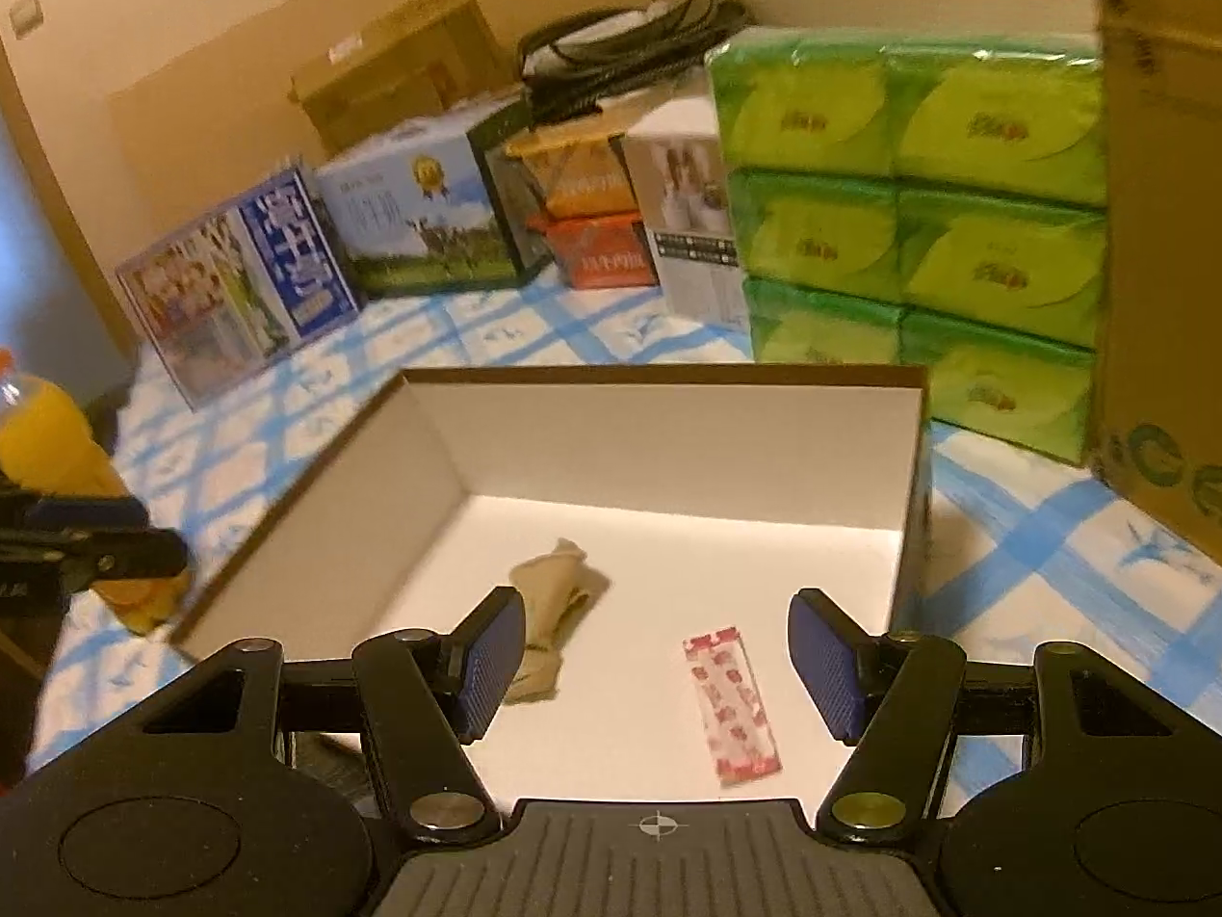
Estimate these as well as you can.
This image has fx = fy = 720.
> Suppose a half-photo thumbnail must include the orange drink bottle at 53,449. Which half, right or left, should it show?
left
> In a horizontally mirrored copy of this shot, the flat pink-and-white patterned packet at 732,704 sits on which side of the orange drink bottle at 53,449, left or right?
left
